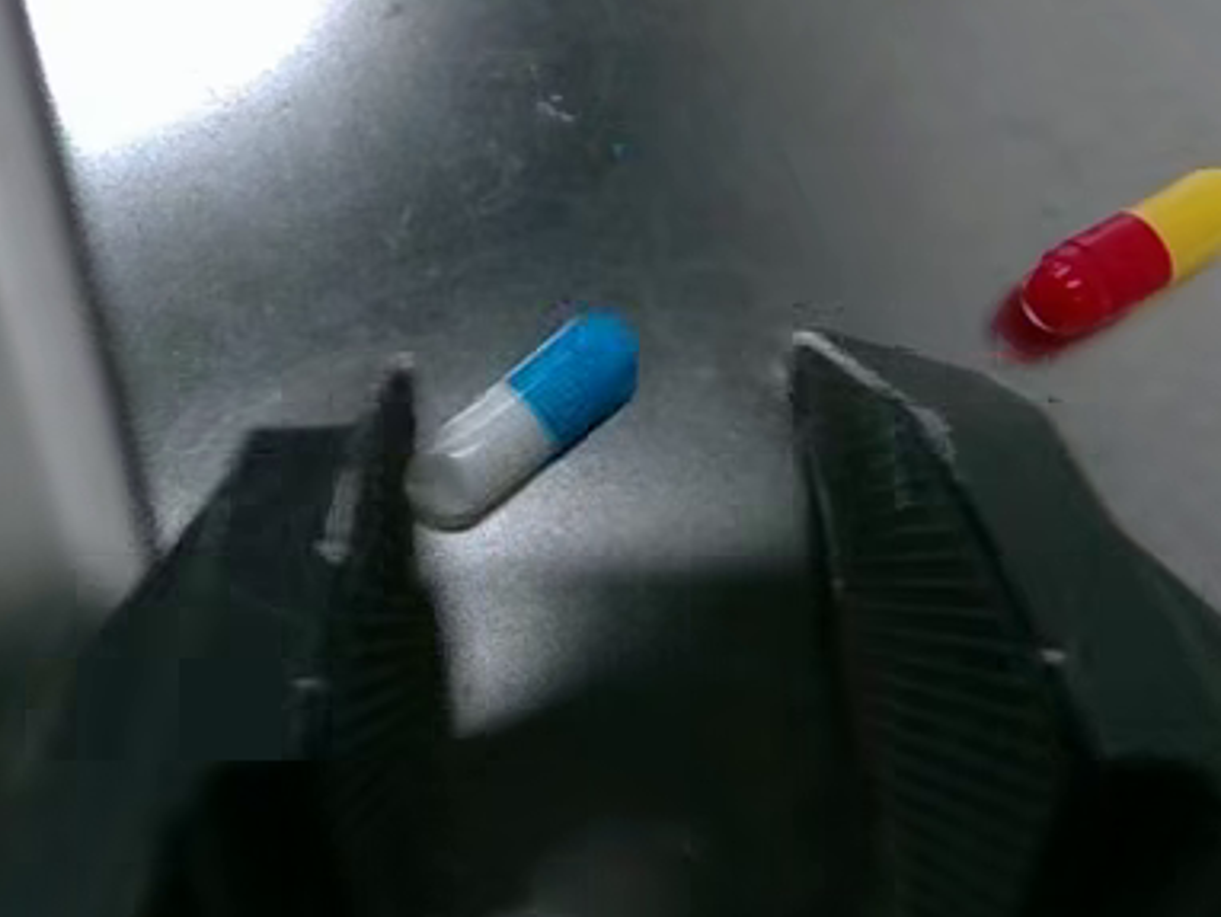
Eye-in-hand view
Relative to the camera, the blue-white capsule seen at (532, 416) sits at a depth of 10.1 centimetres.
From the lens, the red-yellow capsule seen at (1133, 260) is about 10.4 centimetres away.
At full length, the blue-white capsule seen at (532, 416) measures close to 2.3 centimetres.
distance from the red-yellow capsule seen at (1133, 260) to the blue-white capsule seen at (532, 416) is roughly 5.2 centimetres
